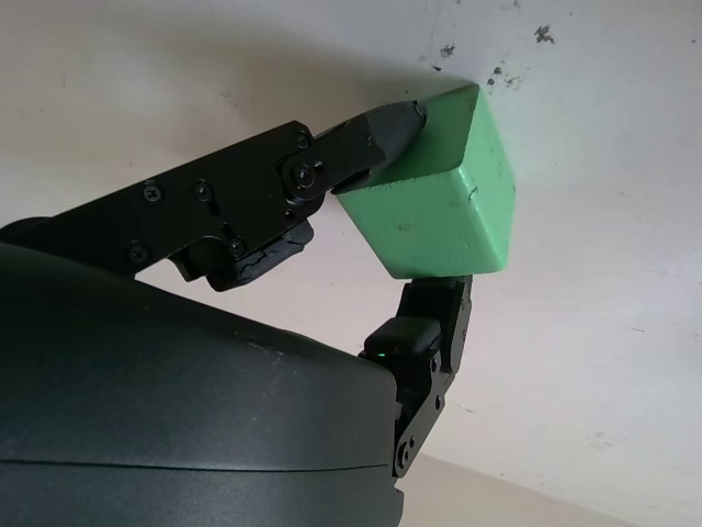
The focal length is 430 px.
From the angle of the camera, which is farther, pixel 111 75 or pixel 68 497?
pixel 111 75

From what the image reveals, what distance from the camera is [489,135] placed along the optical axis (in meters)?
0.143

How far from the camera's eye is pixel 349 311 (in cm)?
30.3

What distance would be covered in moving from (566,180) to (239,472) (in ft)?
0.522

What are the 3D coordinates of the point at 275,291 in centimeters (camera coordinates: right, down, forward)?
(-6.1, 1.9, 31.3)

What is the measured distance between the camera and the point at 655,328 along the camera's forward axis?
22.4cm

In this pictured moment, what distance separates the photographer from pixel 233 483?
0.205 feet

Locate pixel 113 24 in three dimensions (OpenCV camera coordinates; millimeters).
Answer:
(-103, -100, 179)

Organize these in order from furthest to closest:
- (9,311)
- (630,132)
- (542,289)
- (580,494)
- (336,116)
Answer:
1. (580,494)
2. (542,289)
3. (336,116)
4. (630,132)
5. (9,311)

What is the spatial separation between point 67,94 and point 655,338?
0.337 metres

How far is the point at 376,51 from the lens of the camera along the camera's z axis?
0.499 feet

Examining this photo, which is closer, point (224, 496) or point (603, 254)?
point (224, 496)

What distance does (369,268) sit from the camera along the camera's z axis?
25.6 cm

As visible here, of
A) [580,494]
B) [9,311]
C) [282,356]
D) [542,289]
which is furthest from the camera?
[580,494]

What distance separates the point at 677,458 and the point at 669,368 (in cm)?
13.5

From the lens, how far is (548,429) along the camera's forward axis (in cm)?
36.2

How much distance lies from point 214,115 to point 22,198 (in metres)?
0.235

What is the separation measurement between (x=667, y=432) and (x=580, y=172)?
0.246 meters

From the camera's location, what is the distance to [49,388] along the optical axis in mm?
47

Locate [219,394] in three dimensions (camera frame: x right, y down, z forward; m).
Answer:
(-0.020, 0.019, 0.061)

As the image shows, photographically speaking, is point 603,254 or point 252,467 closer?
point 252,467

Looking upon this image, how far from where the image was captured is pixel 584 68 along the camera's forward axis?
0.136 m

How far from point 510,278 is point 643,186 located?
0.263 ft
